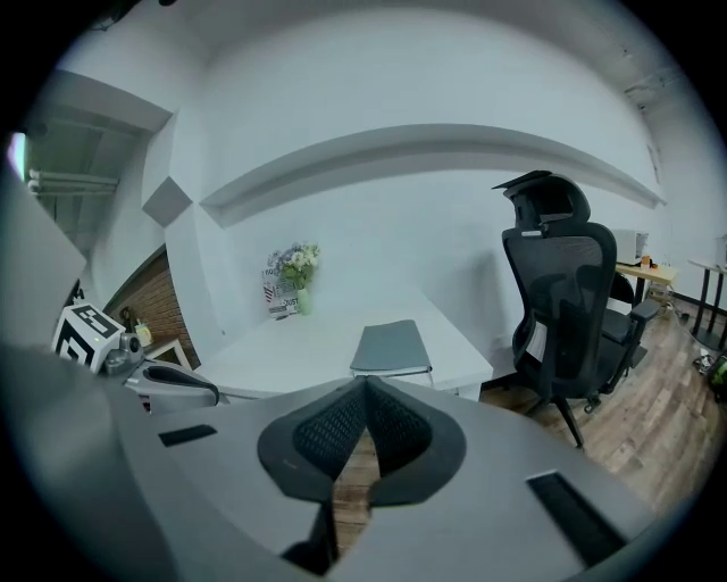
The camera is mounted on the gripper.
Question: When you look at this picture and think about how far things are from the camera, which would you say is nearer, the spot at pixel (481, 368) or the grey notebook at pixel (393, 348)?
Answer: The spot at pixel (481, 368)

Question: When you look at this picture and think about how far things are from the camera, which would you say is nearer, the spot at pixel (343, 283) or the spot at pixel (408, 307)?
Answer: The spot at pixel (408, 307)

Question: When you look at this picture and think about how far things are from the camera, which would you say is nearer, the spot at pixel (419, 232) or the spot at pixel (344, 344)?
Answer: The spot at pixel (344, 344)

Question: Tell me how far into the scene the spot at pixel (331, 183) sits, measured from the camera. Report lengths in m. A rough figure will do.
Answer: 0.75 m

